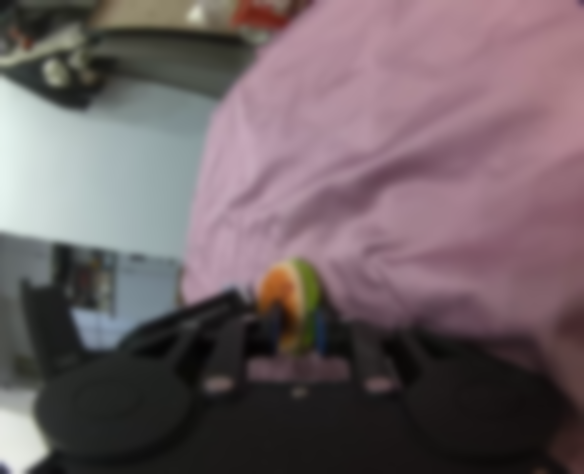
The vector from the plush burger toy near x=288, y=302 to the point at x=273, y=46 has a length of twenty-nine centimetres.
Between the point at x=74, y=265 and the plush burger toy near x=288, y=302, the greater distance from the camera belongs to the point at x=74, y=265.
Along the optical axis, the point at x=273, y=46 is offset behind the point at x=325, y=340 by sixteen centimetres.
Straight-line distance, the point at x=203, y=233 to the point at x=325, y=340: thirty-five centimetres.
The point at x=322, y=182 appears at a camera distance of sixteen centimetres.
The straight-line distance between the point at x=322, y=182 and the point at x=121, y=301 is two hundred seventy-three centimetres.
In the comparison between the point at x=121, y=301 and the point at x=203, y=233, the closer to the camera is the point at x=203, y=233.
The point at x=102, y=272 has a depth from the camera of two hundred eleven centimetres.
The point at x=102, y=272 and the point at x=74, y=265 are fifty-four centimetres apart.
